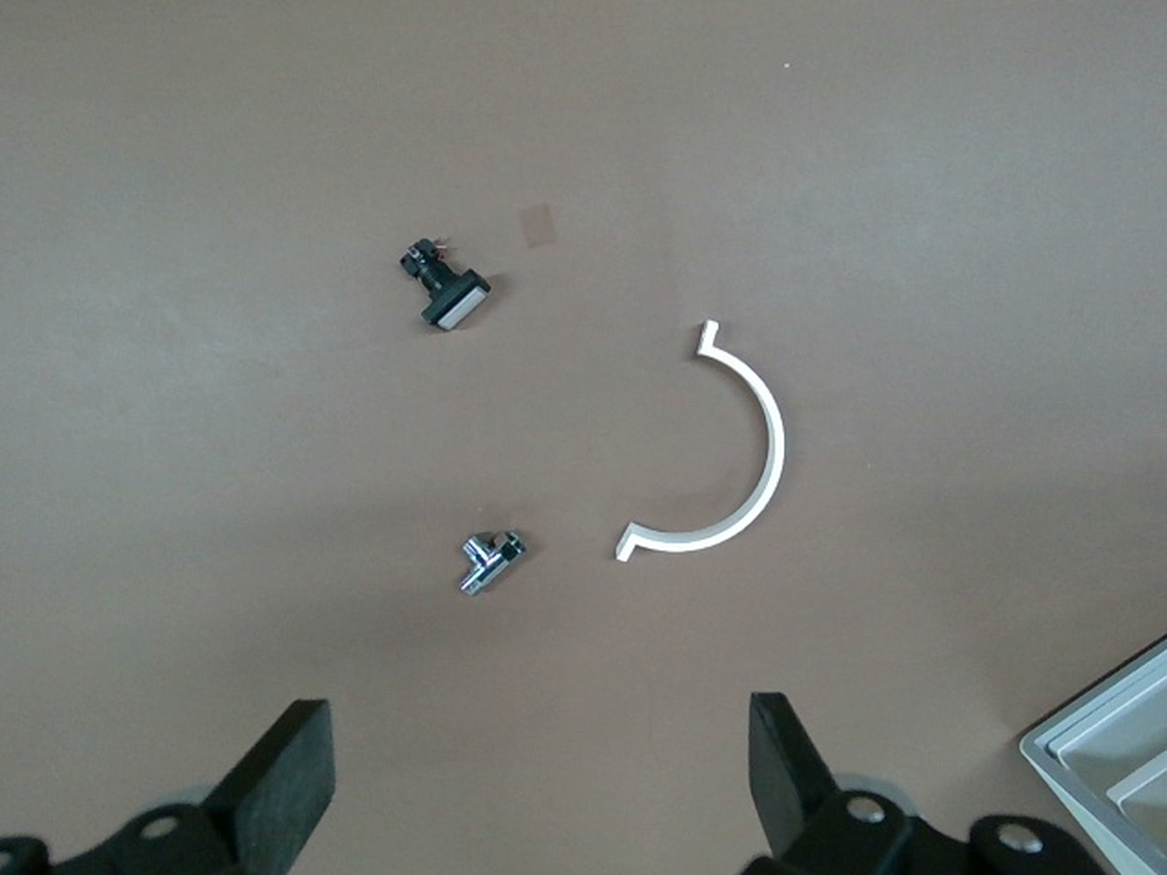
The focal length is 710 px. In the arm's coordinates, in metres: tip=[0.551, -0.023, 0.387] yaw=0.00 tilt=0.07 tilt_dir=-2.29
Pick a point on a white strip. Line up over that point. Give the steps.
White strip: at (639, 536)
Spot straight below the gripper: (599, 454)
Offset right in the image ≈ 0.030 m
Offset up in the image ≈ -0.061 m
Image right, in the arm's axes = (cos(yaw), sin(yaw)) = (cos(0.00), sin(0.00)) = (1.000, 0.000)
Image up, in the arm's axes = (-sin(yaw), cos(yaw)) = (0.000, 1.000)
Move = offset right · image right + offset up · image up = 0.030 · (1.000, 0.000) + (-0.061) · (0.000, 1.000) = (0.030, -0.061) m
Goal = tip + move = (0.551, -0.023) + (0.030, -0.061) = (0.581, -0.084) m
Distance to move = √(0.030² + (-0.061)²) = 0.068 m
Lined up already (within 0.02 m)? 0.068 ≥ 0.02, so no
